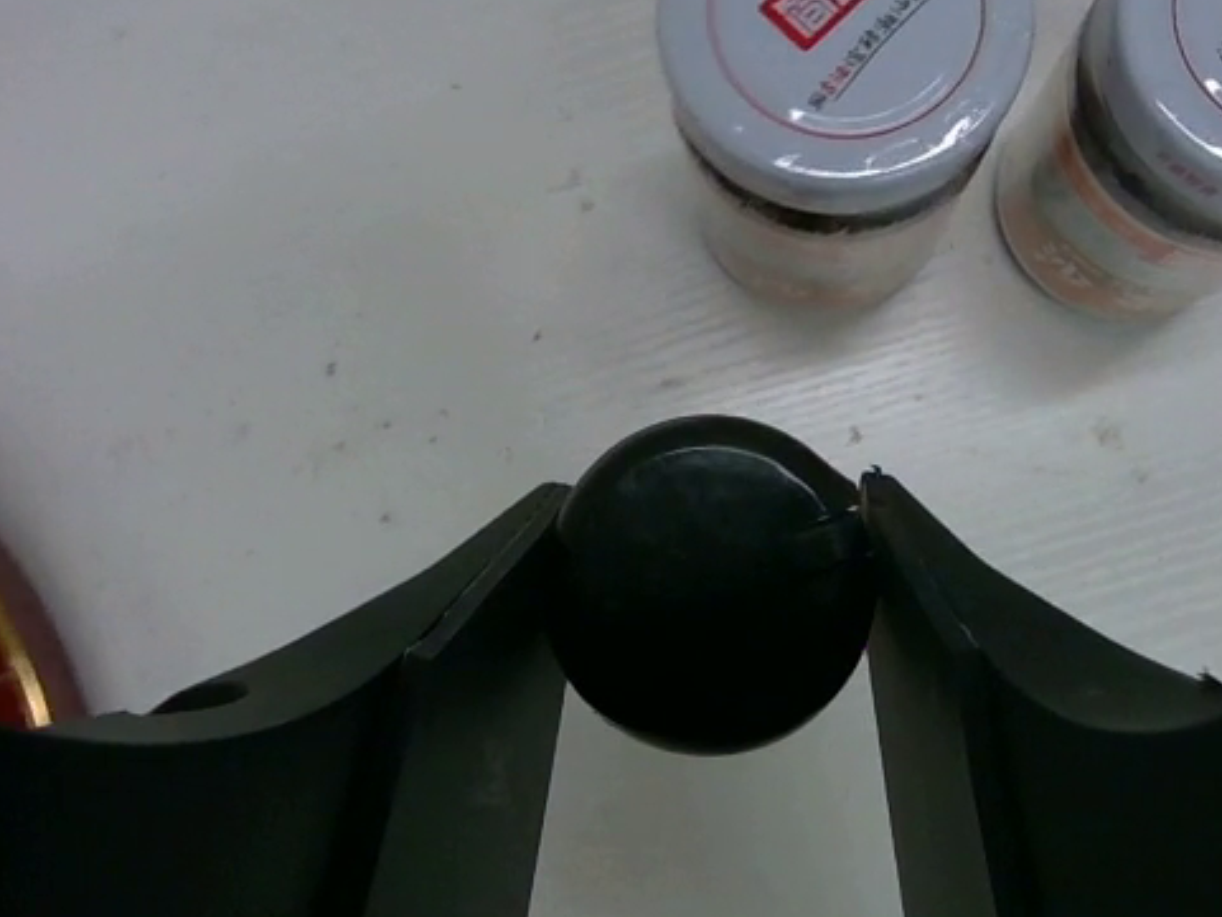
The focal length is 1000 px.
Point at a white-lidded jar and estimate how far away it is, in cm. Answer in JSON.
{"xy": [844, 3], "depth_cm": 16.0}
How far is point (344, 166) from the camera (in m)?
0.259
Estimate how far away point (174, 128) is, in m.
0.261
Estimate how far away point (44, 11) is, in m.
0.268
